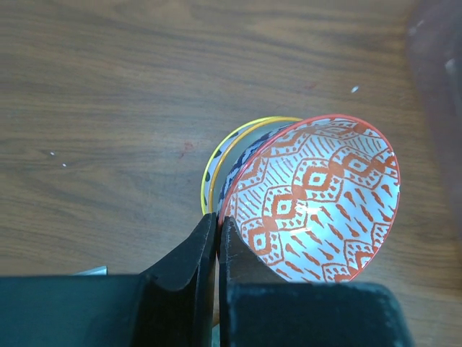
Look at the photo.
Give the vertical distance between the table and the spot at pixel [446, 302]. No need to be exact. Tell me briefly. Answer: Its height is 0 cm.
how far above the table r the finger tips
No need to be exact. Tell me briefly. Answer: The drop is 13 cm.
